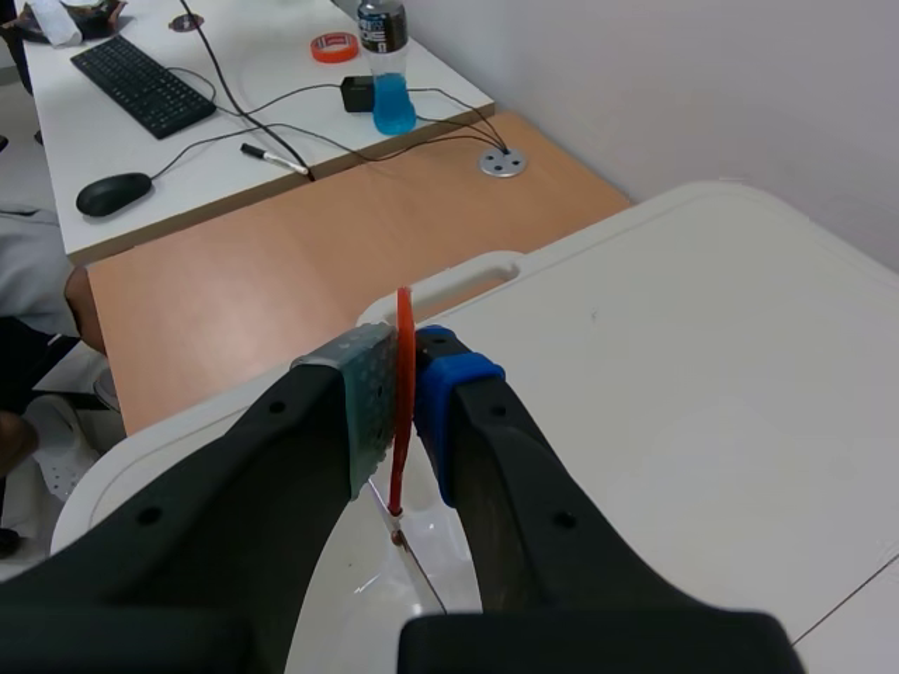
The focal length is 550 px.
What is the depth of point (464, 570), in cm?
27.4
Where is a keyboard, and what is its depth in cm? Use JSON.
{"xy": [151, 94], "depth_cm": 98.0}
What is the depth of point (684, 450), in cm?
31.1
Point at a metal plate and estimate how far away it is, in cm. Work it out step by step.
Position in the image: (497, 164)
Endpoints: (479, 163), (526, 163)
Size in the image = 526 - 479 = 47 px
Actual size ≈ 7.1 cm
Distance from the camera = focal length * actual size / size in the image = 550 * 7.1 / 47 = 83.1 cm
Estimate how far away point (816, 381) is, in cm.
33.4
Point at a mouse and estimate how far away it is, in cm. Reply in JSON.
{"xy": [107, 195], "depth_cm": 78.7}
